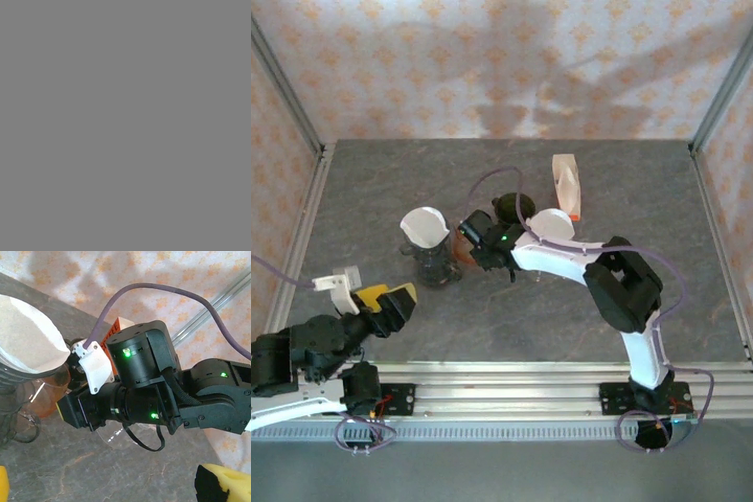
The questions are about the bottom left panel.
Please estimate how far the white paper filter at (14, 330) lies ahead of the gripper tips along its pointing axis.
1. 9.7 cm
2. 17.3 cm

2. 17.3 cm

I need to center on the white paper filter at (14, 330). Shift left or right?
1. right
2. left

2. left

